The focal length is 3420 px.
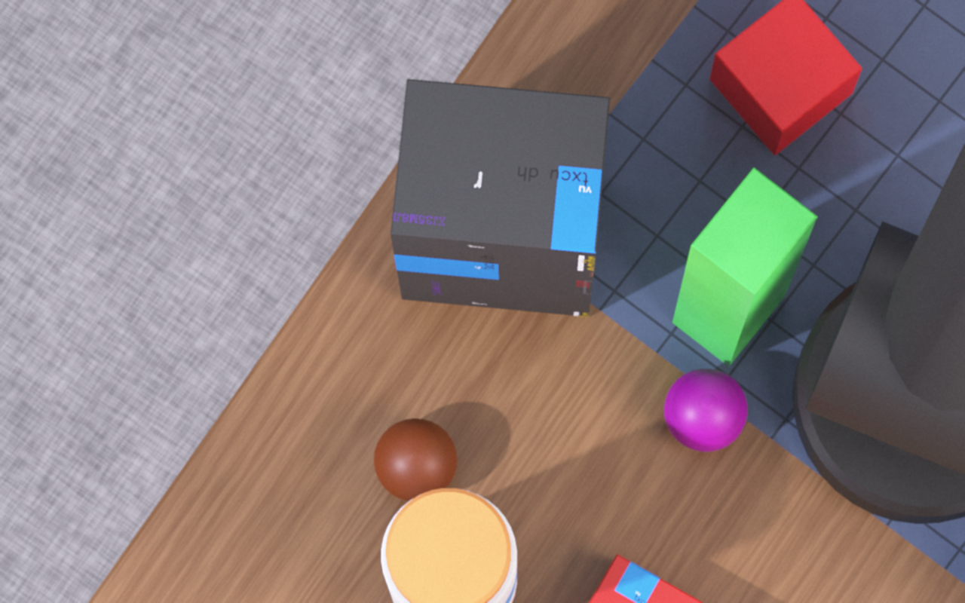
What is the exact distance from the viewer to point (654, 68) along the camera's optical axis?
5.526 ft

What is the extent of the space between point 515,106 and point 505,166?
0.090 feet

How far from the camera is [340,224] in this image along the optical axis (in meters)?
2.503

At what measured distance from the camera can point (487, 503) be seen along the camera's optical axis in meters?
1.524

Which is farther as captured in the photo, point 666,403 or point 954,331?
point 666,403

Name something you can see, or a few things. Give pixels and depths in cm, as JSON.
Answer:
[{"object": "jar", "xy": [449, 550], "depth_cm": 151.9}, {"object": "ball", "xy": [706, 410], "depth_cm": 161.2}]

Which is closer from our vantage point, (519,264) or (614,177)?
(519,264)

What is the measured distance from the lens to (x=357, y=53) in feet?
8.291

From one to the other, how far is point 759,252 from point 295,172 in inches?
41.99

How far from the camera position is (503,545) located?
59.80 inches

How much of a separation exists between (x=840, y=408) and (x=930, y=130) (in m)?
0.216

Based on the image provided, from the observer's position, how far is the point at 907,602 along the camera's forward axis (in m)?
1.634

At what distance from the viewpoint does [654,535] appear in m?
1.641

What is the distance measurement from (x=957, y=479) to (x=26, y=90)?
110.0cm

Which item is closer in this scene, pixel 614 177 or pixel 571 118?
pixel 571 118

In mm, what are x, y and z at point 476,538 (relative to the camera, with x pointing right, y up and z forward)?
(-3, -105, 1519)

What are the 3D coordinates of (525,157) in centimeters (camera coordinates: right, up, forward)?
(1.9, 6.4, 151.8)

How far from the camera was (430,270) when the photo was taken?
1.584 m
